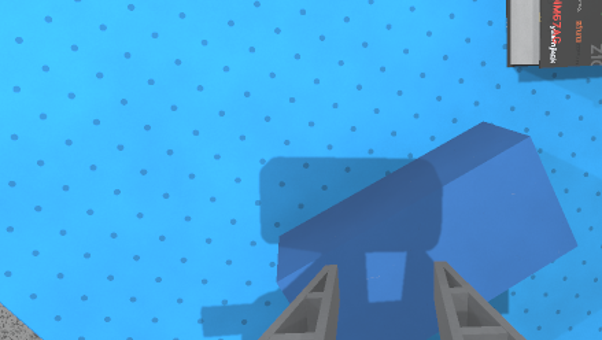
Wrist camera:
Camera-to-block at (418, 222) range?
18.7 cm
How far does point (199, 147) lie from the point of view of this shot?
22.8 cm
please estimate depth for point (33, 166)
22.9 cm
